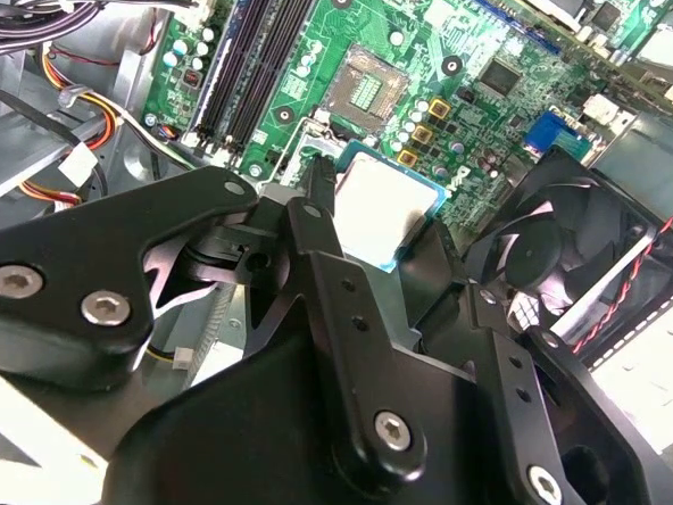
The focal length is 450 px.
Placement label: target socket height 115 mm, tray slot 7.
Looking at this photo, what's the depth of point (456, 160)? 296 mm
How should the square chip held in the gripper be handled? Hold it gently by its edges and avoid touching the contacts underneath.
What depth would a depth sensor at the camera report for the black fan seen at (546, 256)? 209 mm
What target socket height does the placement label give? The label gives a target socket height of 115 mm.
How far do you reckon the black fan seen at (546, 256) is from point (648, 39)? 158 mm
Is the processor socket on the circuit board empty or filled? The socket is empty.
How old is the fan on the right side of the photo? The photo can't show how old the fan is.
